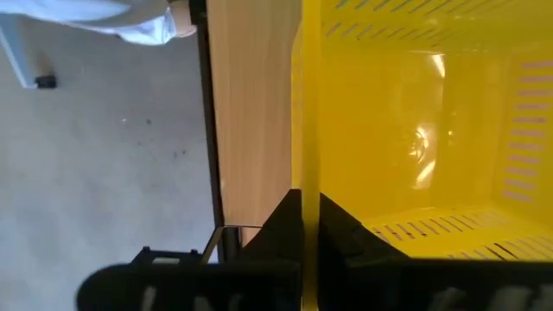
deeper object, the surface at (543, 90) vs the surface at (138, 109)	The surface at (138, 109).
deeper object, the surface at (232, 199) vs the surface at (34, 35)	The surface at (34, 35).
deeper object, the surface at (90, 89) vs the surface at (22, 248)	The surface at (22, 248).
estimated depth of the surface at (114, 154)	107.8 centimetres.
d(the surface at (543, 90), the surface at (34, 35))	131.3 centimetres.
